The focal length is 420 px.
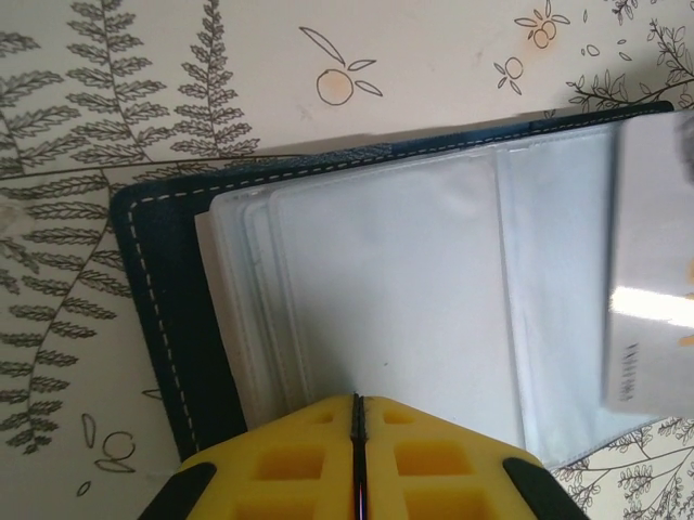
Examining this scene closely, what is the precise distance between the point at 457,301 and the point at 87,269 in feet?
0.260

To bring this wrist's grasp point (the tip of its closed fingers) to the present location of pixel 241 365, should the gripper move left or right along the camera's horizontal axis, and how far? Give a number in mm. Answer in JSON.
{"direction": "left", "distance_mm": 24}

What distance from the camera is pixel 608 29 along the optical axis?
0.407ft

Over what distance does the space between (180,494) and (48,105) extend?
69 mm

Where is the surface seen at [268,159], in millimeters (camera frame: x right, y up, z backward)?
(-17, 21, -90)

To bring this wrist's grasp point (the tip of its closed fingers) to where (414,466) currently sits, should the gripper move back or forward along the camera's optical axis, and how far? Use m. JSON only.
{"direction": "back", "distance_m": 0.023}

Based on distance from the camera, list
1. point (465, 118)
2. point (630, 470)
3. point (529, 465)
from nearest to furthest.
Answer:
point (529, 465) < point (465, 118) < point (630, 470)

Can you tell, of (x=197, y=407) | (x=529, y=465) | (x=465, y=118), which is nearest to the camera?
(x=529, y=465)

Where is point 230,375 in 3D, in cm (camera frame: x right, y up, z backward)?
(-2.5, -2.4, -8.7)

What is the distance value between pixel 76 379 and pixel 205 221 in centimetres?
3.9

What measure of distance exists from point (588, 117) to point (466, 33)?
0.152 feet

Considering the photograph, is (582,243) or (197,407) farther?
(582,243)

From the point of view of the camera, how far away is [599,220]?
120 millimetres

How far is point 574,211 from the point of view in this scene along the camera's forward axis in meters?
0.115

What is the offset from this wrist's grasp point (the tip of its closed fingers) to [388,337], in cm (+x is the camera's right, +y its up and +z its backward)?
(0.7, 1.7, -0.3)

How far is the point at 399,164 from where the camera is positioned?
0.093 m

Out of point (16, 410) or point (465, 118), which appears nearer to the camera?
point (16, 410)

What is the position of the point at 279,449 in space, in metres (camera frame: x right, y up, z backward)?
(-0.012, -0.031, -0.069)

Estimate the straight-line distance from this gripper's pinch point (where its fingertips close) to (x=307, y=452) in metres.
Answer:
0.026

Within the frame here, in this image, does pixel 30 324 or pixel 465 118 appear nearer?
pixel 30 324

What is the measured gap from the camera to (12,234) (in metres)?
0.074

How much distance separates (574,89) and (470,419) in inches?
3.84

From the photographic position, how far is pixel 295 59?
3.53 inches

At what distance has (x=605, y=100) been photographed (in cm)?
12.6

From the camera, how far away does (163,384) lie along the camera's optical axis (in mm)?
84

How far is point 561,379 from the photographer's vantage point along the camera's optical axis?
0.120m
